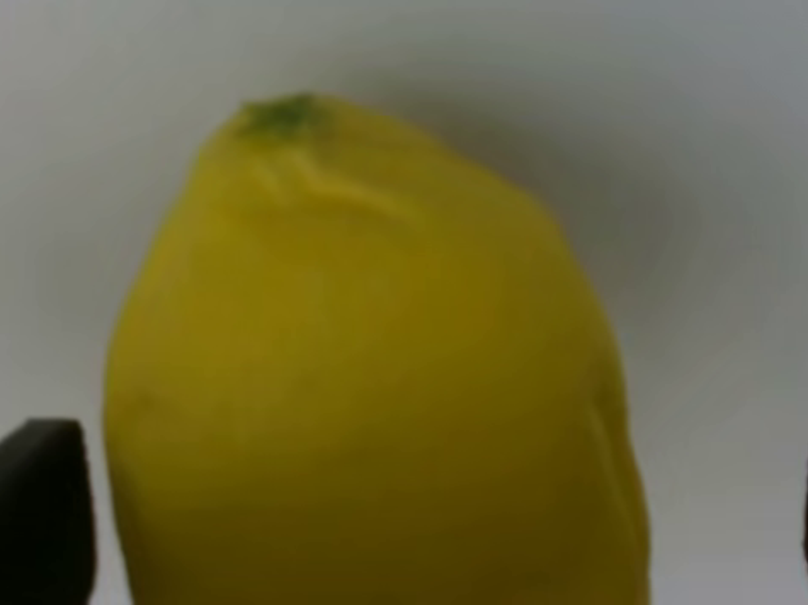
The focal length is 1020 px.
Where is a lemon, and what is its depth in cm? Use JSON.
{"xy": [376, 366], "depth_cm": 10.1}
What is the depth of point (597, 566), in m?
0.109
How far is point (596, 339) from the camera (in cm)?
11.5
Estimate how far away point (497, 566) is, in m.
0.104
